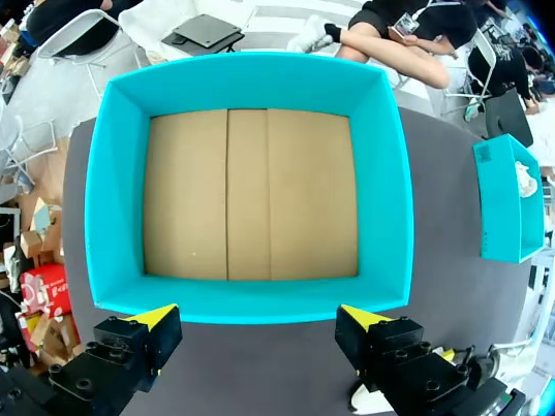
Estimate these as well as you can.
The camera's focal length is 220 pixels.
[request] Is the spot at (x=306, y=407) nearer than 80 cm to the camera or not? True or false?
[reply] True.
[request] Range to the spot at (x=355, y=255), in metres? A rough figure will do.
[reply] Roughly 0.34 m.
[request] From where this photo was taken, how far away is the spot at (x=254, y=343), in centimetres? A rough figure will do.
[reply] Roughly 32 cm.
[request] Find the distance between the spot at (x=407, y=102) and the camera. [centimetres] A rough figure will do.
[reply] Roughly 131 cm.
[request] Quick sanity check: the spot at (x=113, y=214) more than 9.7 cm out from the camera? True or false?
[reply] True.
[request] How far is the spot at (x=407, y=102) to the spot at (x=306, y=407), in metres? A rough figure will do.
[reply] Roughly 1.83 m.
